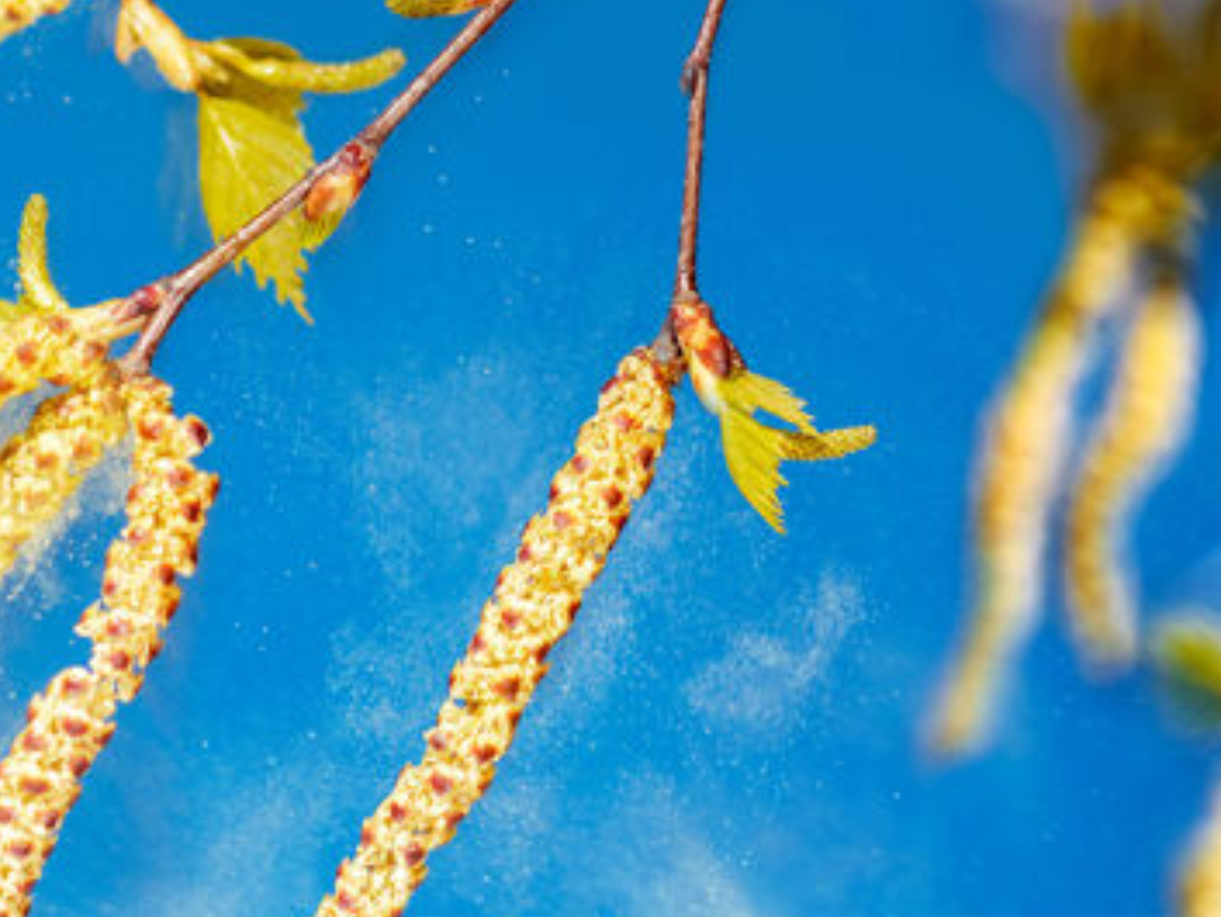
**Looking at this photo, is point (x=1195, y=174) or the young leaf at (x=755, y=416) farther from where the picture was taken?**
My answer is the young leaf at (x=755, y=416).

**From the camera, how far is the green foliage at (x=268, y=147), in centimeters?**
It's about 17.2 cm away.

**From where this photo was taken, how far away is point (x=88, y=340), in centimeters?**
The depth is 17.5 cm.

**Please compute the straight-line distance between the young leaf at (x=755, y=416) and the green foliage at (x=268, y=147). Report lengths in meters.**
Approximately 0.035 m.

